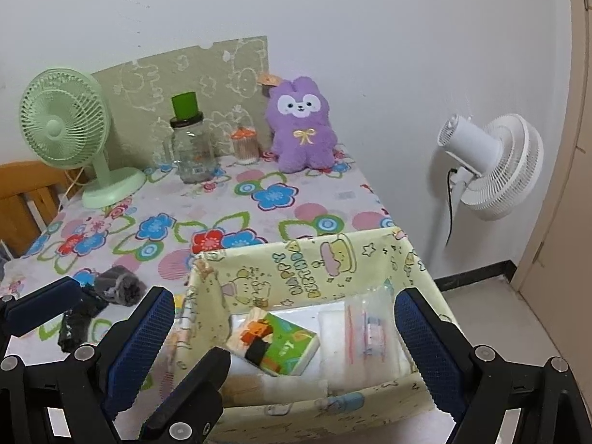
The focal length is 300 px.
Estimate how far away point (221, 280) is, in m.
0.27
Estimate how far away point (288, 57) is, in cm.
61.8
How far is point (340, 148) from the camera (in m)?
0.69
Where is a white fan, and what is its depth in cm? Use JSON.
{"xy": [494, 163], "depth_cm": 56.8}
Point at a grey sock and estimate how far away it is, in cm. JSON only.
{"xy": [119, 284], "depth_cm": 31.9}
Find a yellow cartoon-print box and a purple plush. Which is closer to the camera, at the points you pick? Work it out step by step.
Yellow cartoon-print box: at (311, 265), depth ≈ 27.3 cm
Purple plush: at (303, 130), depth ≈ 58.1 cm
Comparison: 27.3 < 58.1
Closer: yellow cartoon-print box
